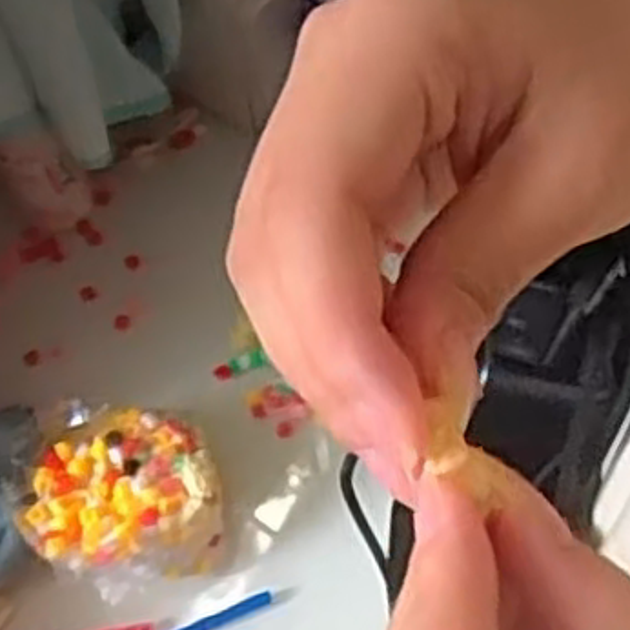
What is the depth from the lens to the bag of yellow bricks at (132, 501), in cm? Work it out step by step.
Edge pixels: (17, 494), (223, 494)
True span across the line of sight: about 10.5 cm
Span in pixels = 223 - 17 = 206 px
Focal length: about 1140 px
Distance from the camera = focal length * true span / span in pixels = 1140 * 10.5 / 206 = 58.1 cm
